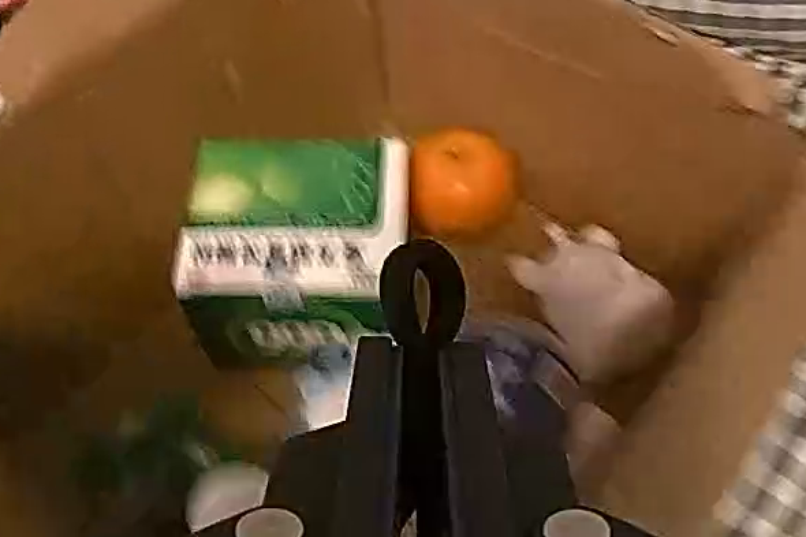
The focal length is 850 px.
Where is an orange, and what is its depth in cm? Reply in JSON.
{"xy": [463, 182], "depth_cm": 39.1}
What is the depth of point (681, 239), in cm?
36.0
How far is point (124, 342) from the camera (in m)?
0.384
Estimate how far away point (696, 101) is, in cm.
30.7
